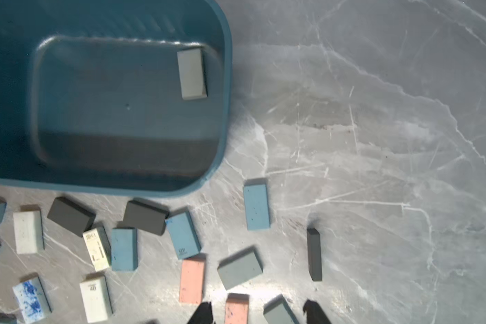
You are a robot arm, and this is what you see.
Question: Sorting detections by x ascending, would the dark eraser @ <67, 214> come after or before an object sitting exactly at the image centre?
a. before
b. after
Answer: a.

Question: If a tool sweeps the white eraser @ <189, 58> leftward in the camera image, does the white eraser @ <189, 58> get closer to the dark eraser @ <67, 214>?
a. no
b. yes
Answer: b.

Question: Gust hitting the light blue eraser @ <123, 236> on its outward-facing side: would it move left or right in the photo?
a. right
b. left
Answer: a.

Question: Would cropping away the right half of this picture keep the light blue eraser @ <123, 236> in view?
a. no
b. yes
Answer: b.

